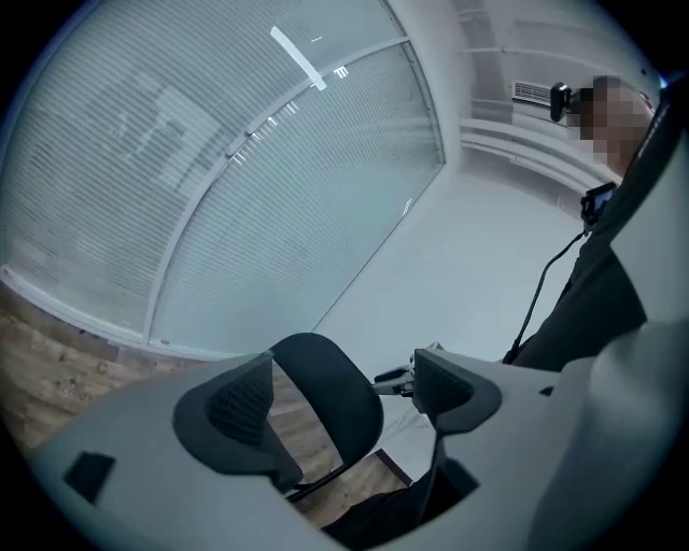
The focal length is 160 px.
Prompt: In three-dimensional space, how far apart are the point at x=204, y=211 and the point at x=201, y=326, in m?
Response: Approx. 0.653 metres

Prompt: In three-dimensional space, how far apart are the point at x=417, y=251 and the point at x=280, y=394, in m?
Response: Approx. 1.620 metres

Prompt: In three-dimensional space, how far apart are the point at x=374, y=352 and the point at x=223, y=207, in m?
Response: Approx. 1.314 metres

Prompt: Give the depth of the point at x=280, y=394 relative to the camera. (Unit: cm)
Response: Approx. 105.2 centimetres

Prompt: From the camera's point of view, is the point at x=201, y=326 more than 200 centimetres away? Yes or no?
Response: No

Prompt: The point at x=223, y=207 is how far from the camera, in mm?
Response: Approx. 577 millimetres

